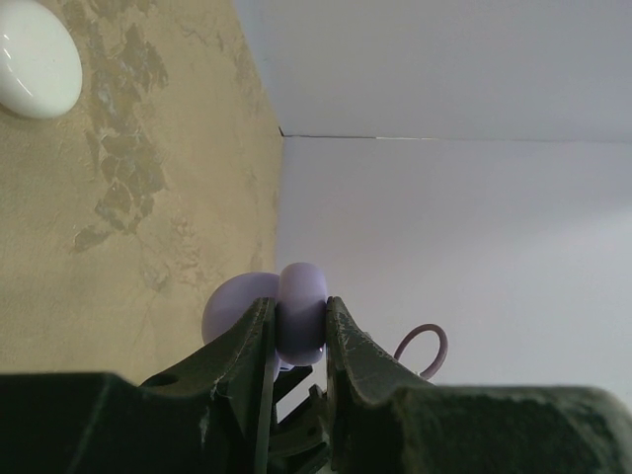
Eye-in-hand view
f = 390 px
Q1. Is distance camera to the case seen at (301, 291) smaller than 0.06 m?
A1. No.

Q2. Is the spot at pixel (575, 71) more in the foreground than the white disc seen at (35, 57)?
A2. No.

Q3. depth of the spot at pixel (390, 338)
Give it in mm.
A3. That's 783 mm.

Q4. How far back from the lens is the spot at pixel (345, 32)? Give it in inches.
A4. That's 21.6 in.

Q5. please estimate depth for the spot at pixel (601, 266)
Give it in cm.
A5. That's 79.5 cm.

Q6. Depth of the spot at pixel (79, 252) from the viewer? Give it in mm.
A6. Roughly 221 mm from the viewpoint.

